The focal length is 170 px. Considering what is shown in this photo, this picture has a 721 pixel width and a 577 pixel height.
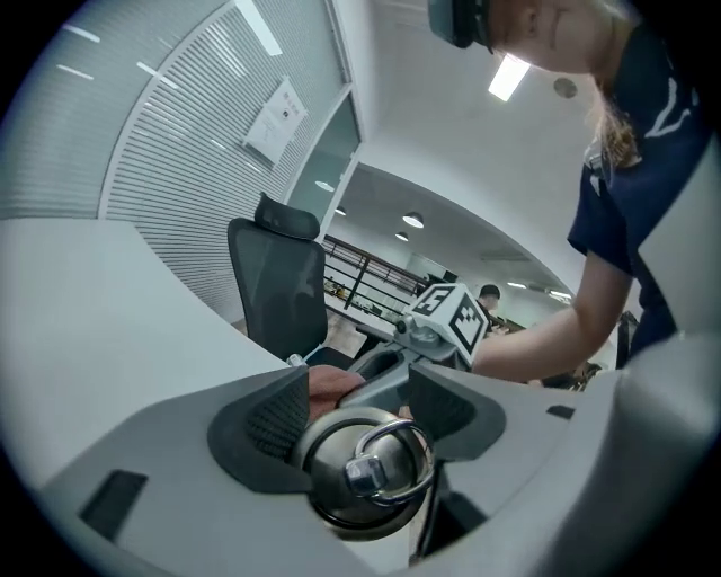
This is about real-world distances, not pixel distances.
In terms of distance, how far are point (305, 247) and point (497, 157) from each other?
10.516ft

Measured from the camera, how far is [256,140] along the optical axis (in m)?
0.67

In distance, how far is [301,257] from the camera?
0.77 m

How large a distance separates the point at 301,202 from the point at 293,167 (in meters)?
0.38

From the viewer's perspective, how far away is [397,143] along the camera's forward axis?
6.542 ft

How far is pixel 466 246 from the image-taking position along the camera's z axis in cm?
411.4

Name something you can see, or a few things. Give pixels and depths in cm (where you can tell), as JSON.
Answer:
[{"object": "ringed cap", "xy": [372, 473]}, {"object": "cloth", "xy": [332, 387], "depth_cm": 14.6}]

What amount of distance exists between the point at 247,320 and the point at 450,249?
4794 millimetres

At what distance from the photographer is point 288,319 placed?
67.1 cm

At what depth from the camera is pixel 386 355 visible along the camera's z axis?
0.21 metres

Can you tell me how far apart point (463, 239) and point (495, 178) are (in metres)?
2.33

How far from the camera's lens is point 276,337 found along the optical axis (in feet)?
1.98

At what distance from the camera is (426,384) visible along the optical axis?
0.238ft

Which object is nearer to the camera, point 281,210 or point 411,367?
point 411,367

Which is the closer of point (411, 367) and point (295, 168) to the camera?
point (411, 367)

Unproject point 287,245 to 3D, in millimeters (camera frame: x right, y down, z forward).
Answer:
(-306, -177, 702)

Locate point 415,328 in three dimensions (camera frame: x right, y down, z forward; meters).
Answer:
(0.070, 0.053, 0.201)

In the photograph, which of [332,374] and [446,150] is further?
[446,150]
